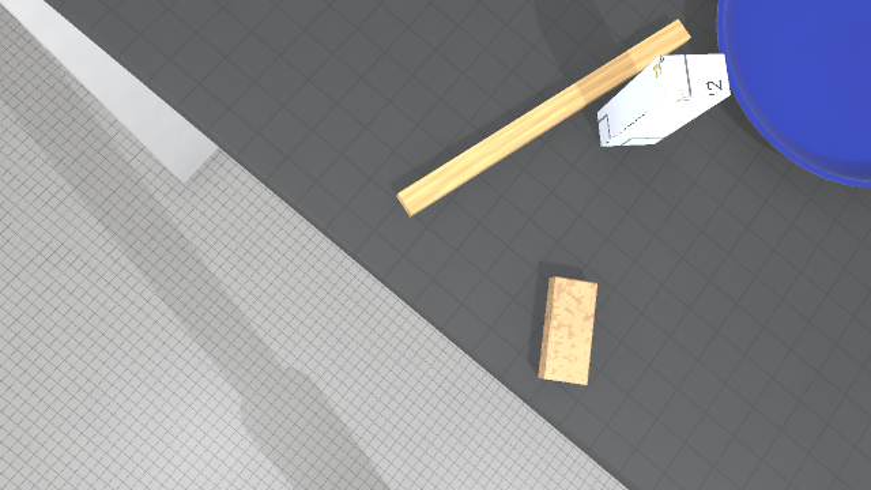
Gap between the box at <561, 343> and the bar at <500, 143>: 3.0 inches
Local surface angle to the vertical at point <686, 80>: 90°
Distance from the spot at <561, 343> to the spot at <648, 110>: 5.5 inches
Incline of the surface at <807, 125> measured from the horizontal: 0°
